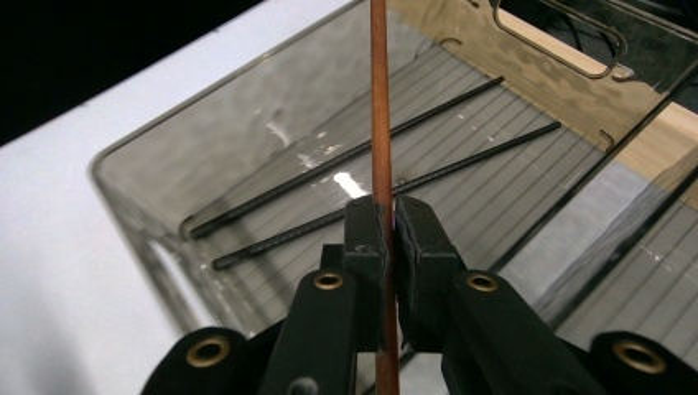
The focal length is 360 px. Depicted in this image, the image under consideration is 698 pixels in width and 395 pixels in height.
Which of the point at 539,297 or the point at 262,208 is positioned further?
the point at 262,208

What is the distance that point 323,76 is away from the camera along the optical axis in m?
0.229

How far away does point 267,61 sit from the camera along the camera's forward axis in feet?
0.635

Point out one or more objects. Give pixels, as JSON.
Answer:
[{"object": "stick", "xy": [379, 116]}]

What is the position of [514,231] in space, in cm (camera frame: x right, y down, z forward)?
(9.7, 2.0, 20.8)

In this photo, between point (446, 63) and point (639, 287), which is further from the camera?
point (446, 63)

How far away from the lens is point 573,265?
0.644 ft

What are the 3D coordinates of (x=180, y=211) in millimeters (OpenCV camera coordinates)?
(-105, 9, 222)

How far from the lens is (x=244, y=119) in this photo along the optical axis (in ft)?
0.688

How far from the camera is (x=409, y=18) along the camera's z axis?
24.6 cm

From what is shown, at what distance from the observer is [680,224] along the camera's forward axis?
0.665ft

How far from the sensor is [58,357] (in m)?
0.199

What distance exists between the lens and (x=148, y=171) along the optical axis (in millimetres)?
188

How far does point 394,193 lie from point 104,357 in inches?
7.48

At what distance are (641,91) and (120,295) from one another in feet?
1.068

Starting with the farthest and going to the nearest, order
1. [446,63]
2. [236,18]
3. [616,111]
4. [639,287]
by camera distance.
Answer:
[236,18] → [446,63] → [616,111] → [639,287]

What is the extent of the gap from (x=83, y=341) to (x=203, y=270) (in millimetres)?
77

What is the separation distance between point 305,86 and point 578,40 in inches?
6.65
